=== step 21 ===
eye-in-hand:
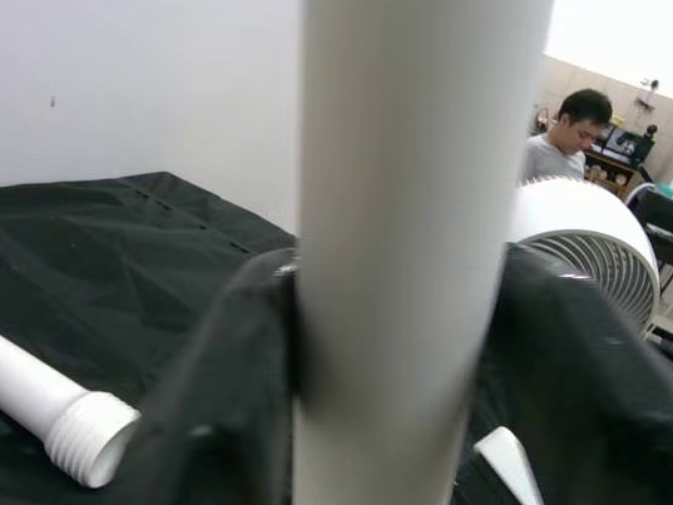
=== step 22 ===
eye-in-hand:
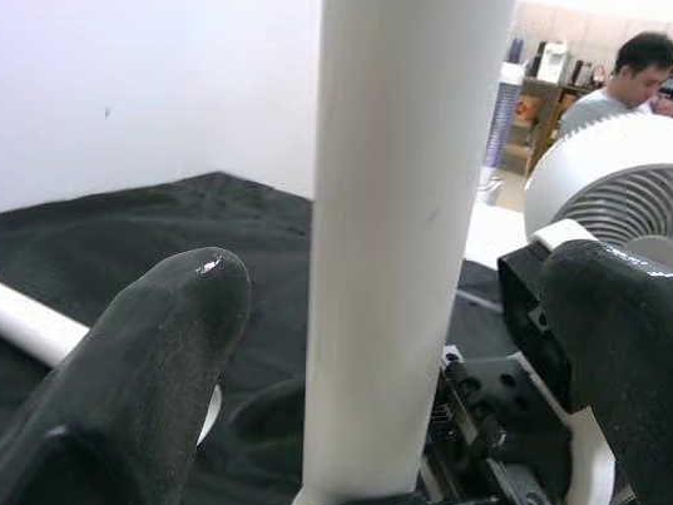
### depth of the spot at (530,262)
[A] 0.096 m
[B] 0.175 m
B

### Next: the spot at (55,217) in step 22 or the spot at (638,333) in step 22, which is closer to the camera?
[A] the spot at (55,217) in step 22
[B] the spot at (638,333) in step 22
B

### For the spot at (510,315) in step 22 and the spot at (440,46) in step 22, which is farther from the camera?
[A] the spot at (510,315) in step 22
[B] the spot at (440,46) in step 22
A

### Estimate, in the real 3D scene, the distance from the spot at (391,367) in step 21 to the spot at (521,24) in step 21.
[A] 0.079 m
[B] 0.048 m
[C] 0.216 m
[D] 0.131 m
B

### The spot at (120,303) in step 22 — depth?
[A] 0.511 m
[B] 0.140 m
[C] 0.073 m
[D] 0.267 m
C

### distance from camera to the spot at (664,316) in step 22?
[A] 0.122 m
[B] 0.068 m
B

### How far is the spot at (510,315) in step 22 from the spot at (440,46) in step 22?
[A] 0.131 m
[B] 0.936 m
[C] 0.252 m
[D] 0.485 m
A

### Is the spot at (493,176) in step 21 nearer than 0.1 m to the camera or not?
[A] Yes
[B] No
A

